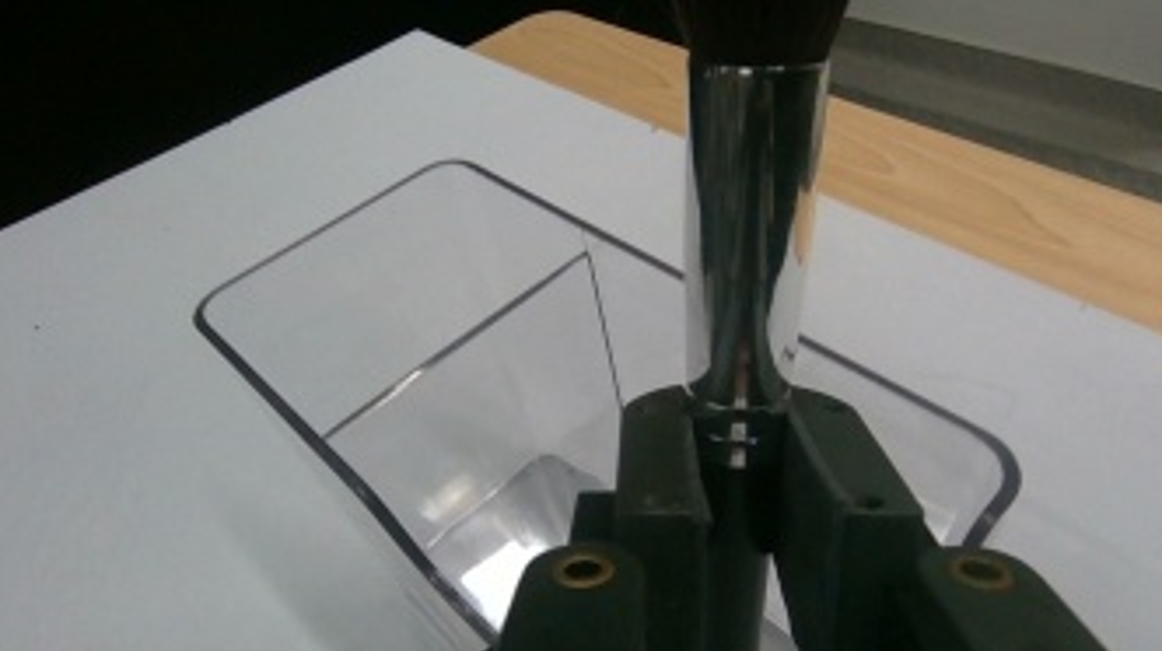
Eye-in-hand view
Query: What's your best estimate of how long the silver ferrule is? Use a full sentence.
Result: The actual length of the silver ferrule is close to 39 mm.
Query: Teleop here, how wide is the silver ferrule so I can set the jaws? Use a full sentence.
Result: The span of the silver ferrule from edge to edge is 14 mm.
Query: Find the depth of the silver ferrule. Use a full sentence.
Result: The depth of the silver ferrule is 76 mm.
